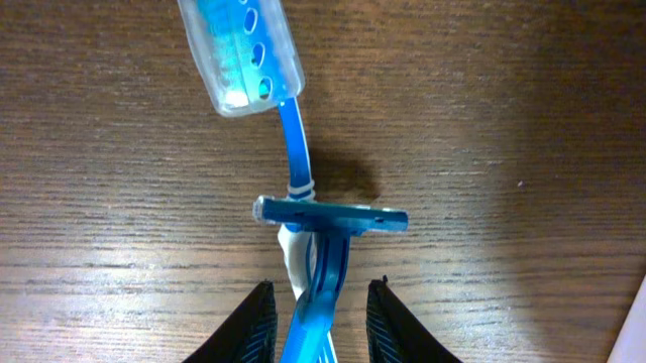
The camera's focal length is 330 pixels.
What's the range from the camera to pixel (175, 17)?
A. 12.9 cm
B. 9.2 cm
B
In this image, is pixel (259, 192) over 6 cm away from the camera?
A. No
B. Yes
B
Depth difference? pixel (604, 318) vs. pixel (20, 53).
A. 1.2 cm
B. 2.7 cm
B
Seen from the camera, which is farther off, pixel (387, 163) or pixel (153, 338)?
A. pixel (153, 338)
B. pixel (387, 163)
A
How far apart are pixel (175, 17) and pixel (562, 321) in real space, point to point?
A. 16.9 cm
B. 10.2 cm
A
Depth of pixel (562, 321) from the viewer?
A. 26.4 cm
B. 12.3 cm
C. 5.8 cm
B
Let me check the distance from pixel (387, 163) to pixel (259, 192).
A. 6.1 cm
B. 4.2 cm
B
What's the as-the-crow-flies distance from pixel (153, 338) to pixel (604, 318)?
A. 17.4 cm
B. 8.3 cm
A
